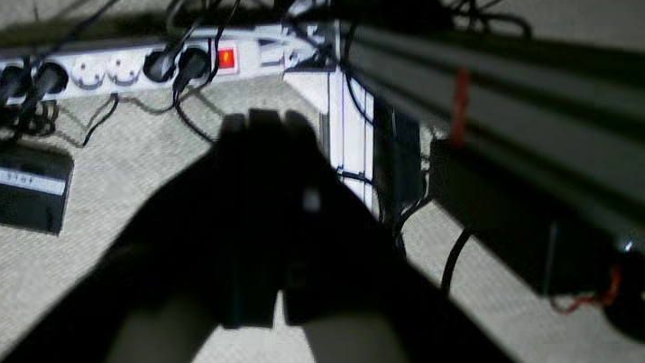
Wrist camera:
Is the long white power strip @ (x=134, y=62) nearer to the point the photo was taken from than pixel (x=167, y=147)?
yes
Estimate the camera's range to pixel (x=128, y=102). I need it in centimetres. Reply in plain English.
It's 43.8 centimeters away.
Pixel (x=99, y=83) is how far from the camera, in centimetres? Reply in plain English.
I'd estimate 39.9 centimeters.
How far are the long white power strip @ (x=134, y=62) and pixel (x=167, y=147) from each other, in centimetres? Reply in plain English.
Around 9.7 centimeters, point to point.
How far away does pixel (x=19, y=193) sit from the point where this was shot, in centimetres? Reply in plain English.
It's about 40.9 centimeters away.
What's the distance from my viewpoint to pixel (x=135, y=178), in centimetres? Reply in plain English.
Pixel (x=135, y=178) sits about 47.2 centimeters away.
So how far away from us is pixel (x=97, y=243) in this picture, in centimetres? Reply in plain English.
The camera is 49.3 centimeters from pixel (x=97, y=243).
